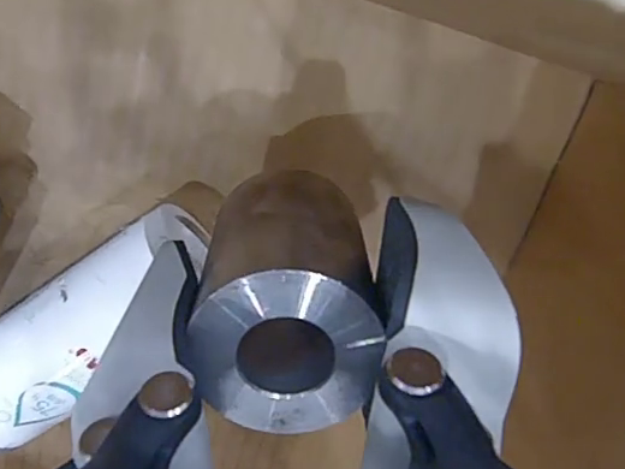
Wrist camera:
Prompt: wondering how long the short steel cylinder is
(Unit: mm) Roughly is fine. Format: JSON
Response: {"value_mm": 52}

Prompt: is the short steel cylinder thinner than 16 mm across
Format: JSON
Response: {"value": false}

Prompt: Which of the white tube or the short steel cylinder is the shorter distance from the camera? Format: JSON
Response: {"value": "short steel cylinder"}

